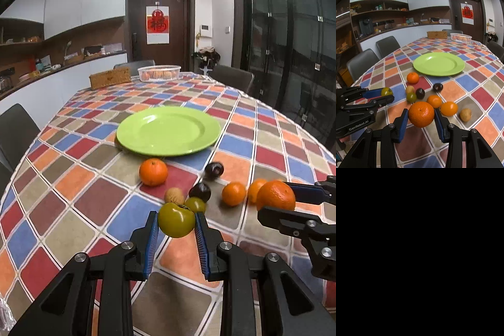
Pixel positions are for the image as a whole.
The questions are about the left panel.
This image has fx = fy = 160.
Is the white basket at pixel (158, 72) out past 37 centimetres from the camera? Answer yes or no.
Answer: yes
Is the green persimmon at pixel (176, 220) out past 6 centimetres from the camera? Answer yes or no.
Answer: yes
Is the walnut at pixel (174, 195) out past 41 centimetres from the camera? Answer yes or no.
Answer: no
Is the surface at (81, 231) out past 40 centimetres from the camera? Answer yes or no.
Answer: no
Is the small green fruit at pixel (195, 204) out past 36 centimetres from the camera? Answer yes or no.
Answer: no
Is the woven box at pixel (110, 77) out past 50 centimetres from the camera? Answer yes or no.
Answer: yes
